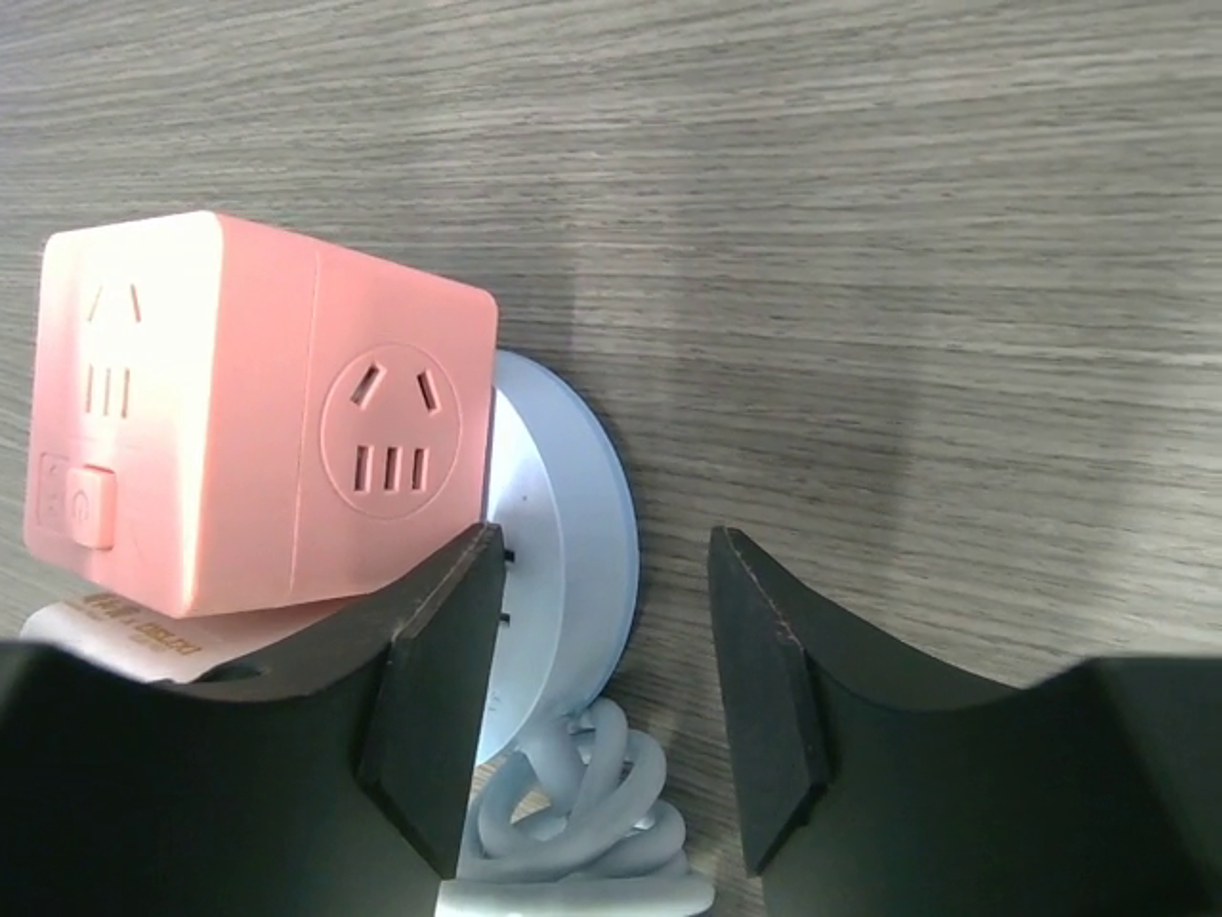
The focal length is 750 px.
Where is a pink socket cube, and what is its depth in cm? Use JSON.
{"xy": [260, 425], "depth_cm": 10.7}
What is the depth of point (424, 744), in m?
0.093
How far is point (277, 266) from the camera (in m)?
0.106
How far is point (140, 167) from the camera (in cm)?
25.2
